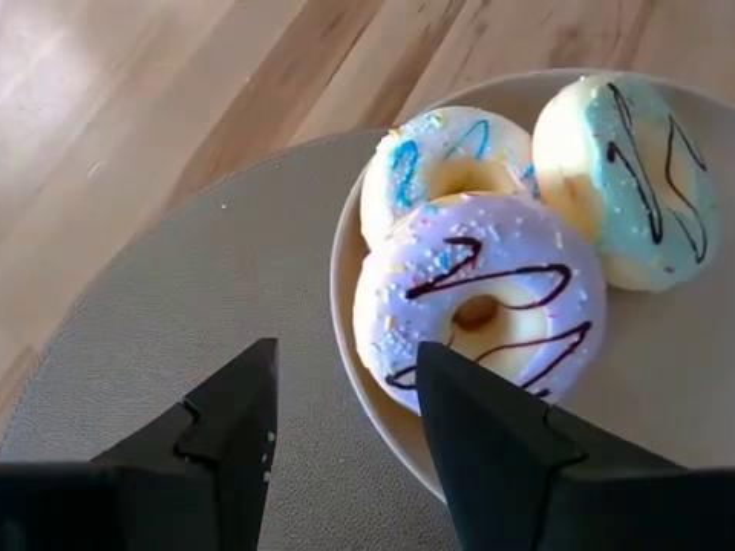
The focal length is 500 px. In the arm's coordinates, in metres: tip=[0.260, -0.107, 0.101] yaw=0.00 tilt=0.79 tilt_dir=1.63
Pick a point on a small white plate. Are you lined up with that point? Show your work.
Small white plate: pixel (686, 387)
Going straight down, the gripper lands at: (351, 434)
Error right in the image ≈ 0.129 m
Error up in the image ≈ 0.014 m
Image right, in the arm's axes = (cos(yaw), sin(yaw)) = (cos(0.00), sin(0.00)) = (1.000, 0.000)
Image up, in the arm's axes = (-sin(yaw), cos(yaw)) = (0.000, 1.000)
Move = error right × image right + error up × image up = 0.129 × (1.000, 0.000) + 0.014 × (0.000, 1.000) = (0.129, 0.014) m
New position = tip + move = (0.260, -0.107) + (0.129, 0.014) = (0.389, -0.093) m
Length of the move = √(0.129² + 0.014²) = 0.130 m
Lined up (within 0.02 m)? 0.130 ≥ 0.02, so no
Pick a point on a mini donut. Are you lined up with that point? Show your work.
Mini donut: pixel (622, 170)
Going straight down, the gripper lands at: (351, 434)
Error right in the image ≈ 0.089 m
Error up in the image ≈ 0.072 m
Image right, in the arm's axes = (cos(yaw), sin(yaw)) = (cos(0.00), sin(0.00)) = (1.000, 0.000)
Image up, in the arm's axes = (-sin(yaw), cos(yaw)) = (0.000, 1.000)
Move = error right × image right + error up × image up = 0.089 × (1.000, 0.000) + 0.072 × (0.000, 1.000) = (0.089, 0.072) m
New position = tip + move = (0.260, -0.107) + (0.089, 0.072) = (0.349, -0.035) m
Length of the move = √(0.089² + 0.072²) = 0.114 m
Lined up (within 0.02 m)? 0.114 ≥ 0.02, so no
